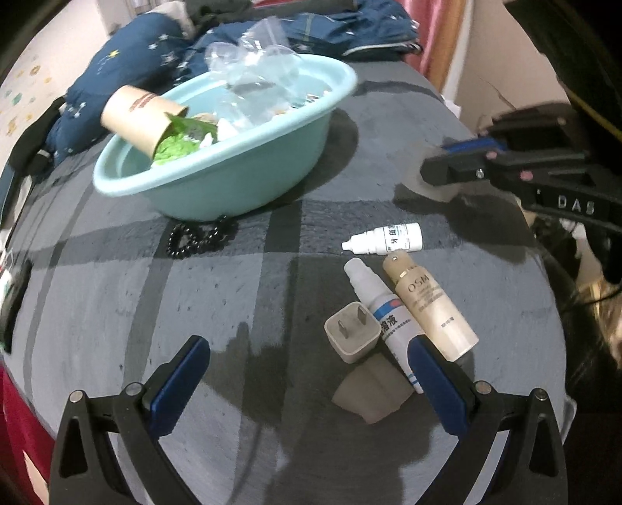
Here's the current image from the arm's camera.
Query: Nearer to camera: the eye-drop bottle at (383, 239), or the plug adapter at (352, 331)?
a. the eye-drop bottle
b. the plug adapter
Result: b
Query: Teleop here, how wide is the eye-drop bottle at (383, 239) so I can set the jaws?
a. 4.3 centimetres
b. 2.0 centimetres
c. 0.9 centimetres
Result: b
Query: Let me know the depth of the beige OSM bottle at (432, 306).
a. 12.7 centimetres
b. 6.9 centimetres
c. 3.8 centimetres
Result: a
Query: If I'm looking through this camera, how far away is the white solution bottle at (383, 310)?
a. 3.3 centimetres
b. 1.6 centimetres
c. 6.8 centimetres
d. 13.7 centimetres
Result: d
